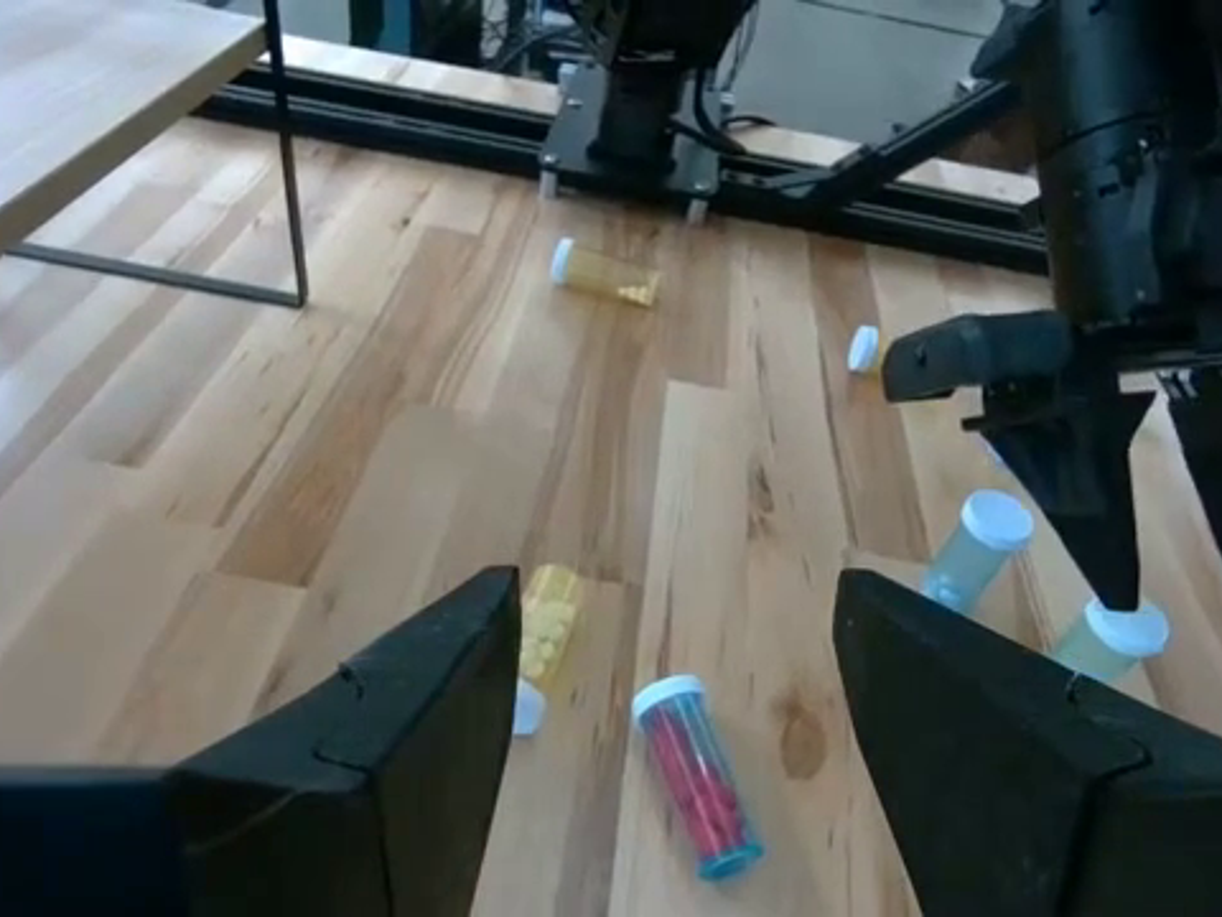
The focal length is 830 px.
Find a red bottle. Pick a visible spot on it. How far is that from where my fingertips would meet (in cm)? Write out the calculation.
Where the fingertips would meet: at (695, 609), depth ≈ 11.0 cm
Red bottle: at (693, 767), depth ≈ 27.4 cm
Forward = object depth − fingertip depth = 27.4 − 11.0 = 16.4 cm
Right of the fingertips ≈ 1.5 cm
Down from the fingertips ≈ 8.2 cm
Distance = √(forward² + right² + down²) = √(16.4² + 1.5² + 8.2²) = 18.4 cm
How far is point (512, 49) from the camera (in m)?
2.365
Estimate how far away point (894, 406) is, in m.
0.456
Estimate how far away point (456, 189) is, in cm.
56.0
